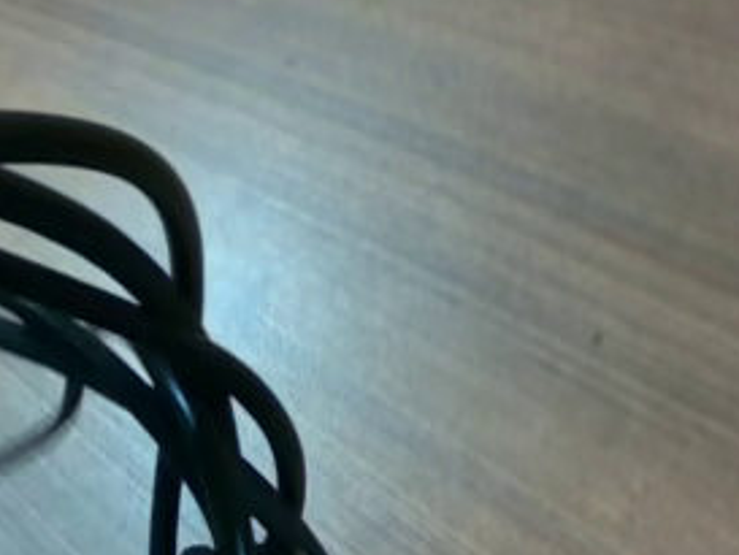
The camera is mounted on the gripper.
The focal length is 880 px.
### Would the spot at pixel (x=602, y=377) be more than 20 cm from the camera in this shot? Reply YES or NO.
YES

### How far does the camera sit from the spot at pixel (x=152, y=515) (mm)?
~284 mm

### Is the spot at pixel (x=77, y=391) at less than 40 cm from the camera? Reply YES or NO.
YES

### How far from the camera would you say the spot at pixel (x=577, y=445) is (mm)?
~284 mm

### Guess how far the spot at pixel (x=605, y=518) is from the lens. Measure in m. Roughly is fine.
~0.27 m

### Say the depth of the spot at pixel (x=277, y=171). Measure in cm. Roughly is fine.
~37 cm

